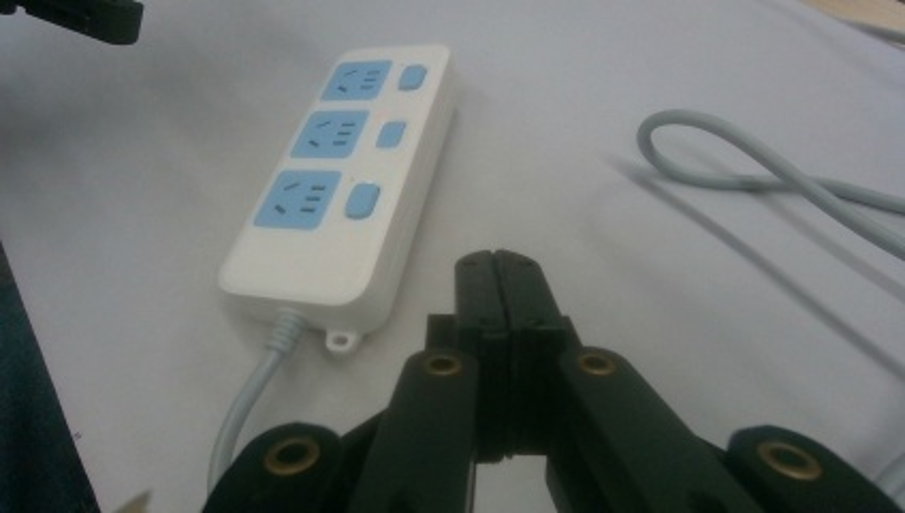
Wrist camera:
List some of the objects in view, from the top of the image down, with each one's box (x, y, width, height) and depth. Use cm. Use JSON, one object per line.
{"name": "white power strip", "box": [220, 45, 235, 308], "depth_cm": 19.5}
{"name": "grey cable", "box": [636, 109, 269, 150], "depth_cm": 22.4}
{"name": "grey cable", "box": [207, 308, 98, 184], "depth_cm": 18.4}

